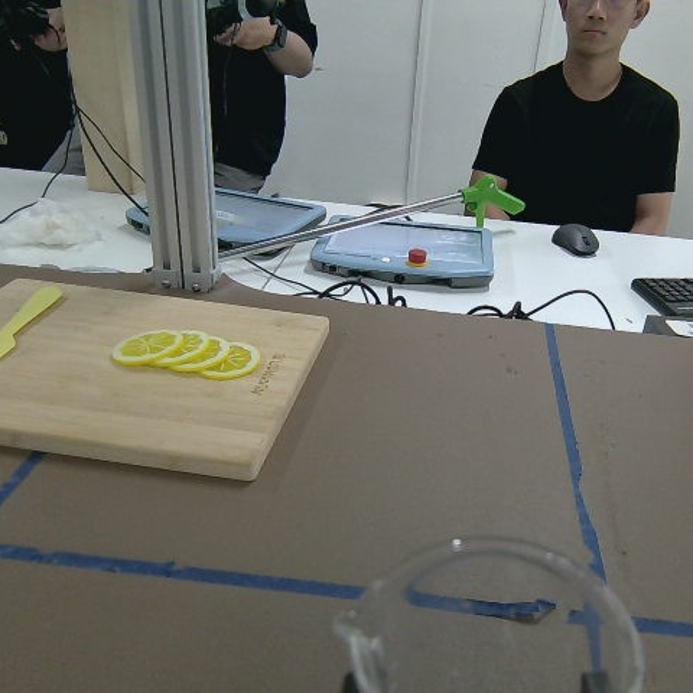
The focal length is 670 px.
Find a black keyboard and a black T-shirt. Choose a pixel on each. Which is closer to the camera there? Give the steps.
Black keyboard: pixel (674, 296), depth ≈ 106.9 cm
Black T-shirt: pixel (575, 158), depth ≈ 160.4 cm
Compare the depths: 106.9 < 160.4
Closer: black keyboard
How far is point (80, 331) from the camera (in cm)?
60.5
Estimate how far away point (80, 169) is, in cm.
145.8
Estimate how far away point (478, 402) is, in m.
0.597
